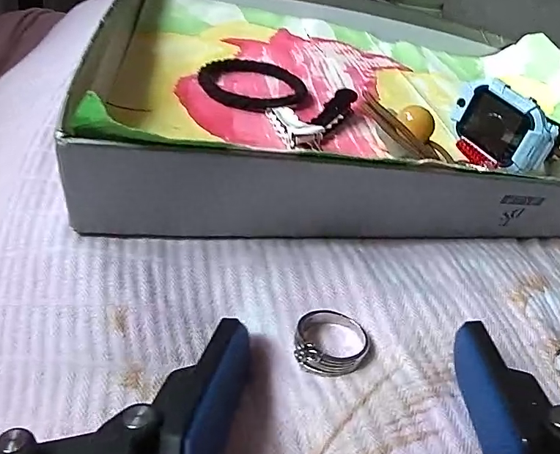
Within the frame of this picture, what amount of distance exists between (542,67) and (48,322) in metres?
0.410

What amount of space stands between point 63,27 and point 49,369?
354 mm

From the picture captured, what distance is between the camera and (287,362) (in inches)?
4.32

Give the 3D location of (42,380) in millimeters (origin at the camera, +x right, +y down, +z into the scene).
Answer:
(-61, 38, 98)

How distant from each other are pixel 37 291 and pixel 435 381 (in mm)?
115

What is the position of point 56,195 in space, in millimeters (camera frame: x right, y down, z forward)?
(-82, -11, 150)

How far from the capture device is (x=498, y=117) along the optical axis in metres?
0.205

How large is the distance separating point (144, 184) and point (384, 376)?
8.4 cm

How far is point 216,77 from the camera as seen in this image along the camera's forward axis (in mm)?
230

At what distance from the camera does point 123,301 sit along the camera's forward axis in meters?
0.119

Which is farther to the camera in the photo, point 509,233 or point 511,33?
point 511,33

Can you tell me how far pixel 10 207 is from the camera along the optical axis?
14.5cm

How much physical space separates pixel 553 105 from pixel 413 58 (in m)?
0.126

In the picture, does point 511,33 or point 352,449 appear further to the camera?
point 511,33

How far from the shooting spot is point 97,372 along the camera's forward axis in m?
0.102

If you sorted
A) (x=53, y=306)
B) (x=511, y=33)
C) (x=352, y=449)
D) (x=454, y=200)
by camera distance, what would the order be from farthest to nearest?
1. (x=511, y=33)
2. (x=454, y=200)
3. (x=53, y=306)
4. (x=352, y=449)

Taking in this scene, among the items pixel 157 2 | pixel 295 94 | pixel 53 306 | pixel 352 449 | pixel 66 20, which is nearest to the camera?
pixel 352 449

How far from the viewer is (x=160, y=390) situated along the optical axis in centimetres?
9.0

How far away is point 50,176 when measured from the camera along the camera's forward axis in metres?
0.158

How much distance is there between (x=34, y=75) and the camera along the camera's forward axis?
9.68 inches

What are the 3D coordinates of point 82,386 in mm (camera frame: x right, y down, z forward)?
(-49, 39, 98)

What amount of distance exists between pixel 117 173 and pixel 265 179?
0.043 metres
